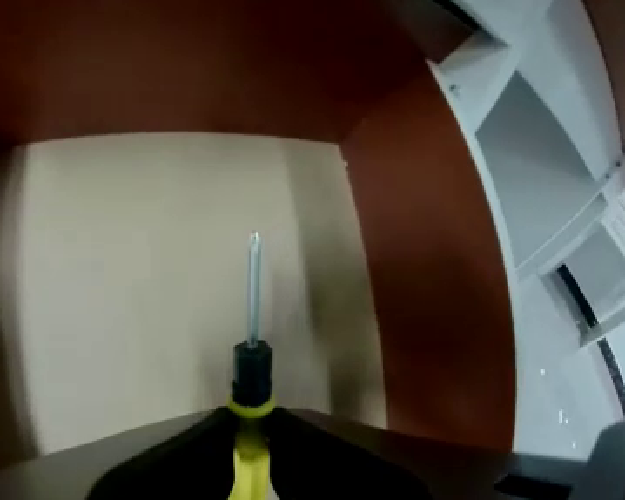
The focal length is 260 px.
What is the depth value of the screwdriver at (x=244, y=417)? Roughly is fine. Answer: The camera is separated from the screwdriver at (x=244, y=417) by 87 millimetres.
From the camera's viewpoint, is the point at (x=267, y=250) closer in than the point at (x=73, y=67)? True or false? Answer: false
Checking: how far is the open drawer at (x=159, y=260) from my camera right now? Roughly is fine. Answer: The z-distance from the camera to the open drawer at (x=159, y=260) is 132 millimetres.
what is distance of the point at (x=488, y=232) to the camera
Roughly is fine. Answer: The depth of the point at (x=488, y=232) is 132 millimetres.
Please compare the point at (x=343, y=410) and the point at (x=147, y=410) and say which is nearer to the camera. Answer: Of the point at (x=147, y=410) and the point at (x=343, y=410), the one nearer the lens is the point at (x=147, y=410).
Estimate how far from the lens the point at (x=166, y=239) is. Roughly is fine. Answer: The camera sees the point at (x=166, y=239) at a depth of 137 millimetres.
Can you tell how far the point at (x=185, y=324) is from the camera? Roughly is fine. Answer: The estimated depth of the point at (x=185, y=324) from the camera is 131 millimetres.
